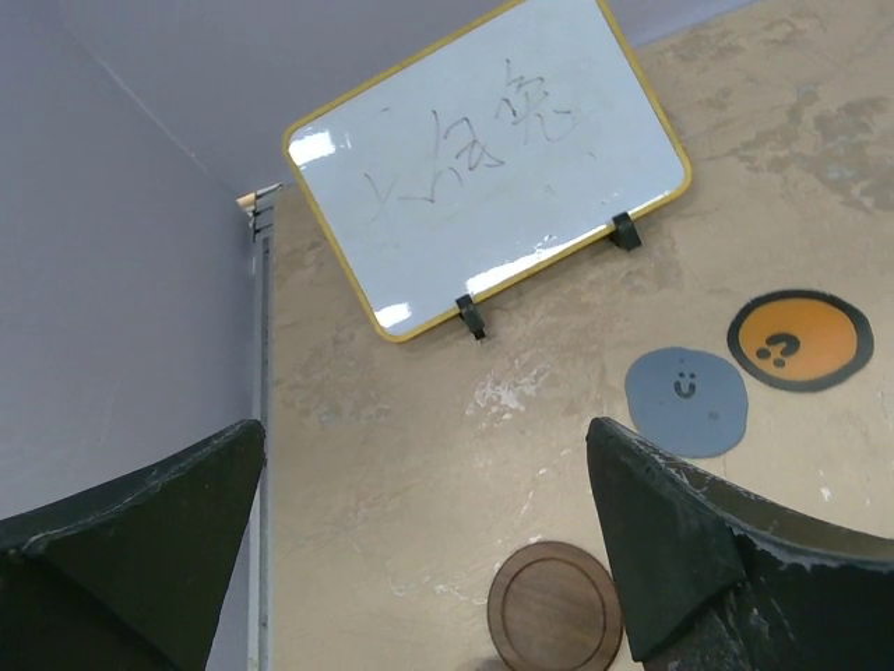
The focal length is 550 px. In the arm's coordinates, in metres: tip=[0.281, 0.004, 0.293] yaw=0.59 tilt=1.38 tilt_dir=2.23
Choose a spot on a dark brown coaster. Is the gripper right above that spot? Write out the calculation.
Dark brown coaster: at (553, 608)
Going straight down, the gripper lands at: (571, 569)
Gap right in the picture ≈ -0.015 m
Gap up in the picture ≈ -0.024 m
Picture right, in the arm's axes = (cos(yaw), sin(yaw)) = (cos(0.59), sin(0.59)) = (0.831, 0.556)
Picture up, in the arm's axes = (-sin(yaw), cos(yaw)) = (-0.556, 0.831)
Move = gap right × picture right + gap up × picture up = -0.015 × (0.831, 0.556) + (-0.024) × (-0.556, 0.831) = (0.001, -0.028) m
Target = tip + move = (0.281, 0.004) + (0.001, -0.028) = (0.282, -0.024) m
Length of the move = √(0.001² + (-0.028)²) = 0.028 m
Lined up (within 0.02 m)? 0.028 ≥ 0.02, so no
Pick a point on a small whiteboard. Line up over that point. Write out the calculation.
Small whiteboard: at (492, 154)
Going straight down, the gripper lands at: (571, 569)
Gap right in the picture ≈ -0.017 m
Gap up in the picture ≈ 0.318 m
Picture right, in the arm's axes = (cos(yaw), sin(yaw)) = (cos(0.59), sin(0.59)) = (0.831, 0.556)
Picture up, in the arm's axes = (-sin(yaw), cos(yaw)) = (-0.556, 0.831)
Move = gap right × picture right + gap up × picture up = -0.017 × (0.831, 0.556) + 0.318 × (-0.556, 0.831) = (-0.191, 0.255) m
Target = tip + move = (0.281, 0.004) + (-0.191, 0.255) = (0.090, 0.259) m
Length of the move = √((-0.191)² + 0.255²) = 0.319 m
Lined up already (within 0.02 m)? 0.319 ≥ 0.02, so no
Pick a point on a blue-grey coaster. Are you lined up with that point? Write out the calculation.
Blue-grey coaster: at (687, 397)
Going straight down, the gripper lands at: (571, 569)
Gap right in the picture ≈ 0.098 m
Gap up in the picture ≈ 0.112 m
Picture right, in the arm's axes = (cos(yaw), sin(yaw)) = (cos(0.59), sin(0.59)) = (0.831, 0.556)
Picture up, in the arm's axes = (-sin(yaw), cos(yaw)) = (-0.556, 0.831)
Move = gap right × picture right + gap up × picture up = 0.098 × (0.831, 0.556) + 0.112 × (-0.556, 0.831) = (0.019, 0.148) m
Target = tip + move = (0.281, 0.004) + (0.019, 0.148) = (0.300, 0.152) m
Length of the move = √(0.019² + 0.148²) = 0.149 m
Lined up (within 0.02 m)? 0.149 ≥ 0.02, so no
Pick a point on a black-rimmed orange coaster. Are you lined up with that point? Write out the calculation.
Black-rimmed orange coaster: at (799, 338)
Going straight down, the gripper lands at: (571, 569)
Gap right in the picture ≈ 0.184 m
Gap up in the picture ≈ 0.147 m
Picture right, in the arm's axes = (cos(yaw), sin(yaw)) = (cos(0.59), sin(0.59)) = (0.831, 0.556)
Picture up, in the arm's axes = (-sin(yaw), cos(yaw)) = (-0.556, 0.831)
Move = gap right × picture right + gap up × picture up = 0.184 × (0.831, 0.556) + 0.147 × (-0.556, 0.831) = (0.071, 0.224) m
Target = tip + move = (0.281, 0.004) + (0.071, 0.224) = (0.352, 0.228) m
Length of the move = √(0.071² + 0.224²) = 0.235 m
Lined up (within 0.02 m)? 0.235 ≥ 0.02, so no
